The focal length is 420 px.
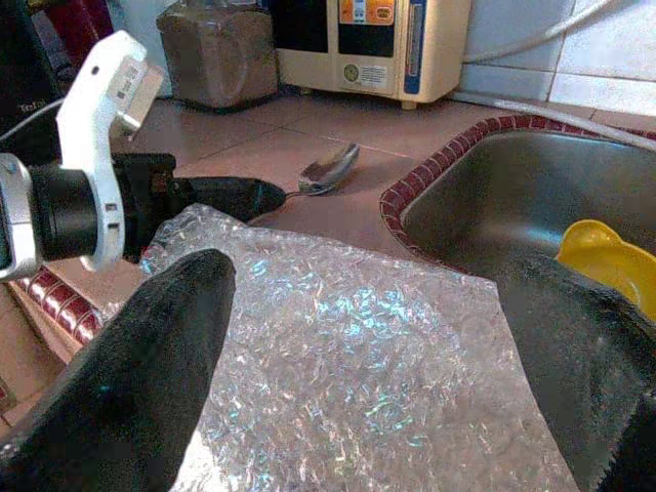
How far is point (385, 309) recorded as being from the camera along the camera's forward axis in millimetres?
151

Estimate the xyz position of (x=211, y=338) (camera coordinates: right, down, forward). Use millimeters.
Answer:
(-24, 21, 87)

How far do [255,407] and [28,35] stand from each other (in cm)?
40.5

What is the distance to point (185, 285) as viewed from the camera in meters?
0.077

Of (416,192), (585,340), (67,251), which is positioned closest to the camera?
(585,340)

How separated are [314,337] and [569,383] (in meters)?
0.094

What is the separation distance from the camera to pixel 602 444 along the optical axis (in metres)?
0.065

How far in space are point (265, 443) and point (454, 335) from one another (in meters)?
0.074

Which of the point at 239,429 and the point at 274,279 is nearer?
the point at 239,429

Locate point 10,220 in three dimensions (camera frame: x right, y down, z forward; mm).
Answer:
(-136, -8, 177)

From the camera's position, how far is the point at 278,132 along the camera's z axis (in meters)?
0.451

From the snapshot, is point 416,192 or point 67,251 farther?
point 416,192

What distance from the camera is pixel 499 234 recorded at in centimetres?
51.0

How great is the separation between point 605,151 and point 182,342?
50.6cm

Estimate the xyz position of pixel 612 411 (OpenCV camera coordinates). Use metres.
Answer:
(0.044, 0.026, 0.063)

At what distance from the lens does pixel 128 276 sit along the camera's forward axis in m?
0.248

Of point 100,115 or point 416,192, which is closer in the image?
point 100,115

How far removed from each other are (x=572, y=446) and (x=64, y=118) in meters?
0.248

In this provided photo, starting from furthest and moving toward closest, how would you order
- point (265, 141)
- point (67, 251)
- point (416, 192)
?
point (265, 141), point (416, 192), point (67, 251)

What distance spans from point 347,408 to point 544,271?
8.1 cm

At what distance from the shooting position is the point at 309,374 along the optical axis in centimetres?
14.7

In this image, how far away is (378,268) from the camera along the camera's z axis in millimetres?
161

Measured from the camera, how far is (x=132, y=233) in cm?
21.4
